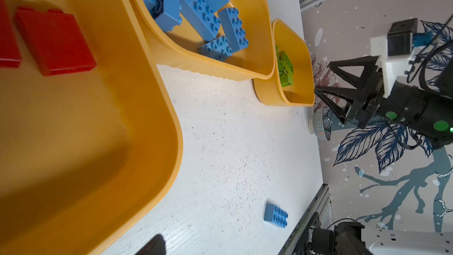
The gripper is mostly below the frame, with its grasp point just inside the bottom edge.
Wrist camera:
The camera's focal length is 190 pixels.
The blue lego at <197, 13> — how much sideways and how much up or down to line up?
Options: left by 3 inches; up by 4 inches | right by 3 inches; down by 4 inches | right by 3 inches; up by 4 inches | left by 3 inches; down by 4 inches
left by 3 inches; up by 4 inches
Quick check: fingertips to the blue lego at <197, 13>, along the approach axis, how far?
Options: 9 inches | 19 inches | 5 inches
9 inches
